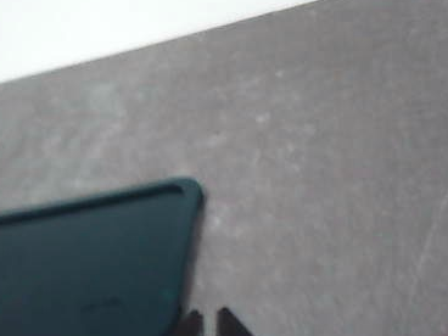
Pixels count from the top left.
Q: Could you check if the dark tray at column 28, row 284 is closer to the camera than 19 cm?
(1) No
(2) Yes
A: (1) No
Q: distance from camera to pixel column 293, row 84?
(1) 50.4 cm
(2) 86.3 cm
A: (1) 50.4 cm
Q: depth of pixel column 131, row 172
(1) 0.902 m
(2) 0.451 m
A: (2) 0.451 m
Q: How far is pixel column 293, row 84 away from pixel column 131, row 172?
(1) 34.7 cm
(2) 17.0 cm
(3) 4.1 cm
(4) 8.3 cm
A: (2) 17.0 cm
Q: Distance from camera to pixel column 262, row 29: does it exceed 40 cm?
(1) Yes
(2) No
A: (1) Yes
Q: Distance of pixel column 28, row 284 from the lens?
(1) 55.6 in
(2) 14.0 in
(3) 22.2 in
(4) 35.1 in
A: (2) 14.0 in
